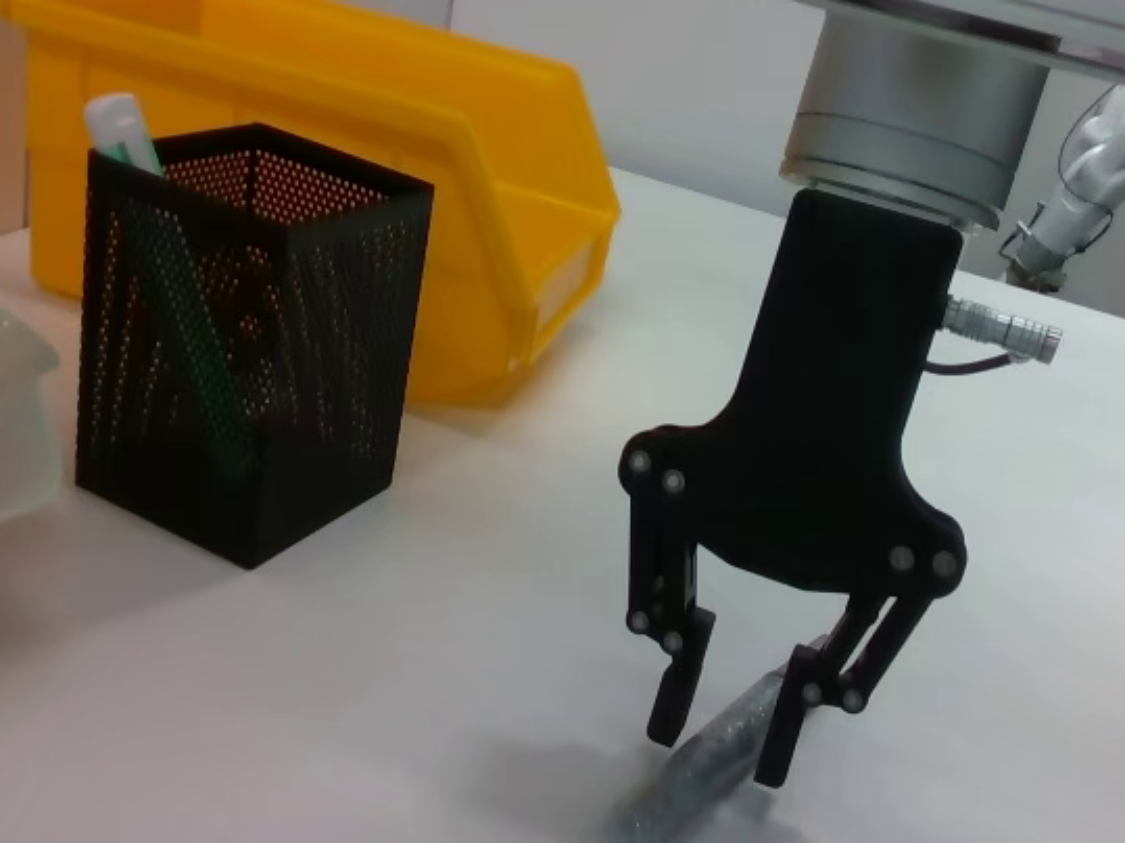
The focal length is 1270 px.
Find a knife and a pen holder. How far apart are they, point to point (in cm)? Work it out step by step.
Knife: at (710, 771), depth ≈ 33.4 cm
Pen holder: at (251, 343), depth ≈ 35.9 cm
Offset across the image ≈ 17.0 cm
Depth offset = 35.9 − 33.4 = 2.5 cm
Straight-line distance = √(offset across the image² + depth offset²) = √(17.0² + 2.5²) = 17.2 cm
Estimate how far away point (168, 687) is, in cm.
33.4
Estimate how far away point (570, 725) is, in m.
0.354
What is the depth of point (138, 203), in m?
0.359
